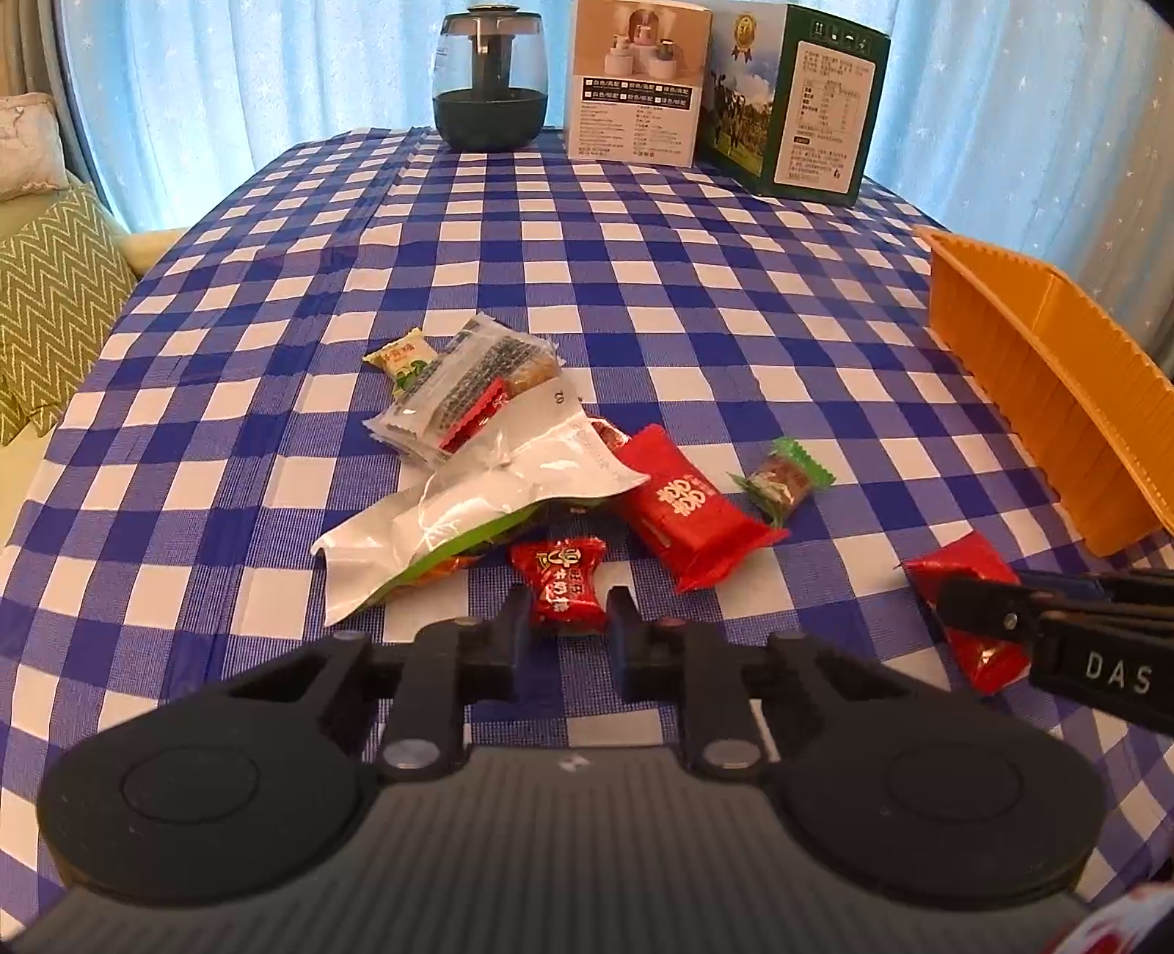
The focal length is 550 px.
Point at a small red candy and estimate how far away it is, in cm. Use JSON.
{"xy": [556, 568], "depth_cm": 16.9}
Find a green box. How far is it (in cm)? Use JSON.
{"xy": [792, 78], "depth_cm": 37.9}
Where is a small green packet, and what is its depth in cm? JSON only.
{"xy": [789, 475], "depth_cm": 20.5}
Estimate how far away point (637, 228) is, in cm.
37.7
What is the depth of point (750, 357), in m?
0.28
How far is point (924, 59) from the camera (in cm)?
55.4
